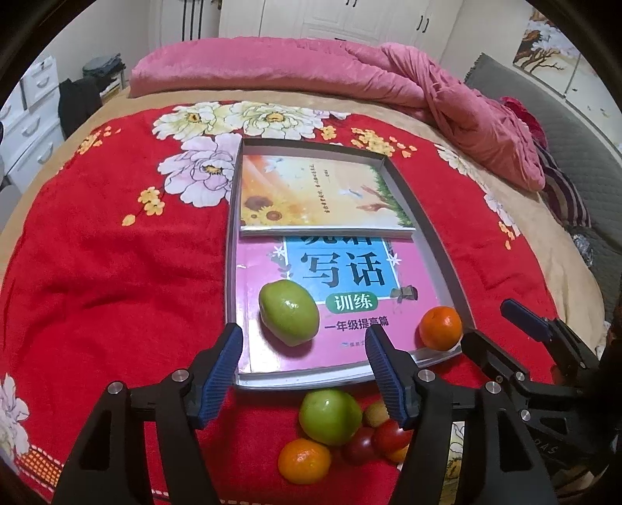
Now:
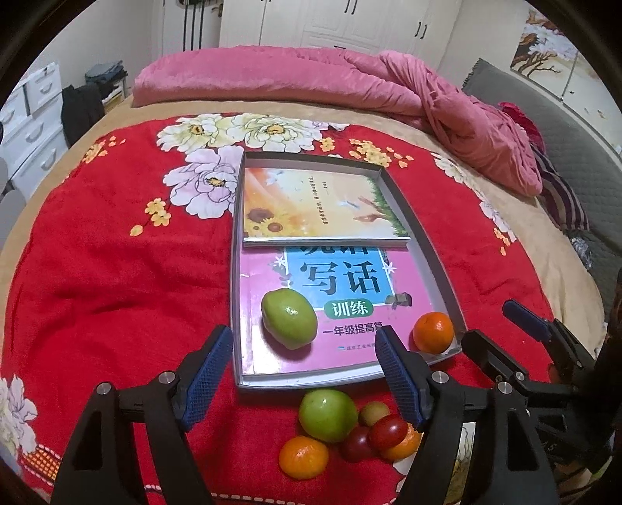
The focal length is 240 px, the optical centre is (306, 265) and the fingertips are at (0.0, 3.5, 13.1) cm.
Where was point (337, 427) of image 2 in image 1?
[339, 429]
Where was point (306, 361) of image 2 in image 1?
[307, 359]
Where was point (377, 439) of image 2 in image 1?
[382, 441]
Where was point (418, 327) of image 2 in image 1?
[425, 322]
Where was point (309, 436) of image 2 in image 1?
[310, 439]
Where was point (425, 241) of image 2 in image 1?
[431, 233]
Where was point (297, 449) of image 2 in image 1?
[298, 453]
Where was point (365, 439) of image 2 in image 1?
[369, 441]
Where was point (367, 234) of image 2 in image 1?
[371, 223]
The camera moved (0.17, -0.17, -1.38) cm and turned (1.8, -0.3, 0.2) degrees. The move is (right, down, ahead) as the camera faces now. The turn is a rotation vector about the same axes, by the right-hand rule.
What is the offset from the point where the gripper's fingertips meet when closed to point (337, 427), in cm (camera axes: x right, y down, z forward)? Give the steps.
Match in image 1: (339, 429)
Lens distortion: too large to triangulate
Depth ≈ 14.2 cm
Right of the camera ≈ 2.2 cm
Down from the camera ≈ 11.5 cm
From the fingertips = (right, down, depth) - fingertips = (2.2, 11.5, 14.2) - (0.0, 3.5, 13.1) = (2.2, 8.0, 1.1) cm
Between the fingers? no
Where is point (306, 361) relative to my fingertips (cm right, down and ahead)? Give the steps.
Match in image 1: (307, 359)
Lens distortion: small
Corrected for the turn = (307, 359) rotated by (-1.8, 0.3, -0.2) degrees = (309, 368)
Shift in y = 368 - 361 = 7 px, too small to triangulate
Depth ≈ 19.0 cm
Right of the camera ≈ 0.0 cm
Down from the camera ≈ 8.0 cm
From the fingertips = (right, down, depth) - fingertips = (0.0, 8.0, 19.0) - (0.0, 3.5, 13.1) = (0.0, 4.5, 5.9) cm
Between the fingers? no
